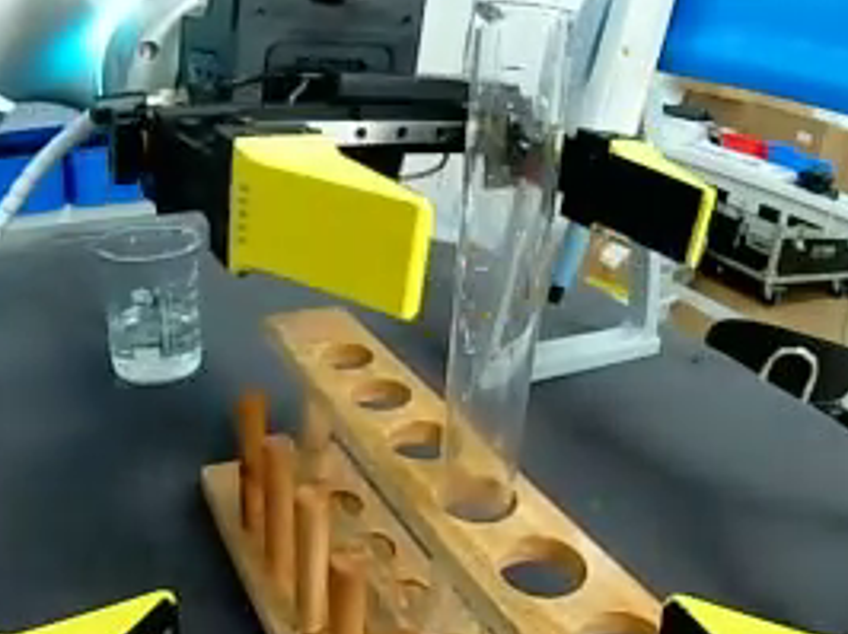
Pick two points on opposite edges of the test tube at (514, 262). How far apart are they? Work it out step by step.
Real size: about 2.1 cm
Endpoints: (458, 259), (550, 265)
Size in the image = sqrt((550 - 458)^2 + (265 - 259)^2) = 92 px
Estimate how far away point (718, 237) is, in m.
3.084
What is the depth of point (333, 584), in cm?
16.9
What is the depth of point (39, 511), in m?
0.271
